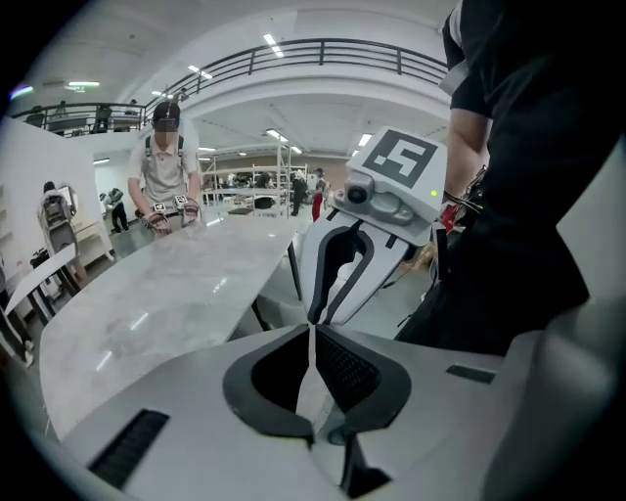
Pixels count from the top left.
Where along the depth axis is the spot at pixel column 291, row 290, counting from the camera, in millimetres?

1422 millimetres

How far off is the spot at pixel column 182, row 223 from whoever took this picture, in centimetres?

70.6 centimetres

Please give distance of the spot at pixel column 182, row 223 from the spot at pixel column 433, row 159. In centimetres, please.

107.9 centimetres

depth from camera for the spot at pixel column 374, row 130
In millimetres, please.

2854 millimetres

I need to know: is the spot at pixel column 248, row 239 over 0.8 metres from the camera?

no

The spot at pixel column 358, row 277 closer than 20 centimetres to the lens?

yes

